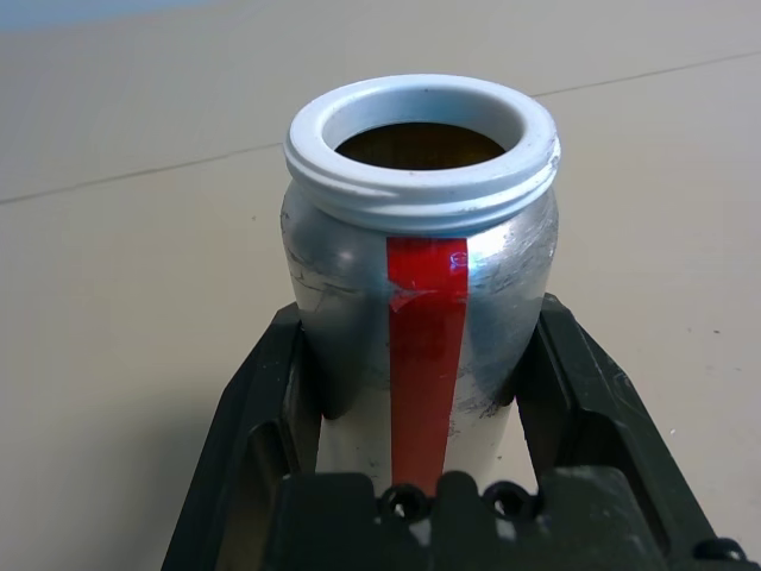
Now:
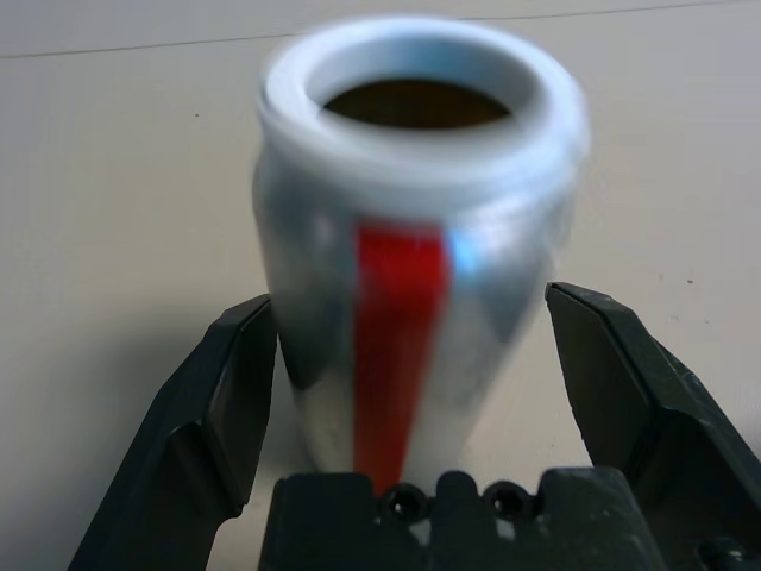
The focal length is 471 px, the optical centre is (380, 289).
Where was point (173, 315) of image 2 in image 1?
hidden
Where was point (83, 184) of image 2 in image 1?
[165, 290]
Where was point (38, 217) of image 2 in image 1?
[131, 324]
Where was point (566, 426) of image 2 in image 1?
hidden
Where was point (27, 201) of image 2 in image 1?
[120, 310]
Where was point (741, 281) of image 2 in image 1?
out of view
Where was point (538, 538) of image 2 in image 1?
on the gripper
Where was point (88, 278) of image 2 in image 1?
[183, 378]
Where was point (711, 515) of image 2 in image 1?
on the gripper
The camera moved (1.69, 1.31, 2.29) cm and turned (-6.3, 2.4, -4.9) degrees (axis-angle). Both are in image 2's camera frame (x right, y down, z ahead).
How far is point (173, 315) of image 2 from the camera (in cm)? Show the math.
Match in image 1: hidden, so can't triangulate
Estimated depth ≈ 17.5 cm
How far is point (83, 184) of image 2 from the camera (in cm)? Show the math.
Match in image 1: (165, 290)
Lens distortion: small
With the camera's turn undone = (165, 290) rotated by (6.3, -2.4, 4.9) degrees = (142, 218)
Shift in x = 142 − 83 = 59 px
Pixels from centre = 142 − 380 = -238 px
Depth = (focal length × move right − pixels from centre × move ahead) ÷ shift = (471 × 1.69 − (-238) × 2.29) ÷ 59 = (795.99 − (-545.02)) ÷ 59 = 1341.01 ÷ 59 = 22.7 cm
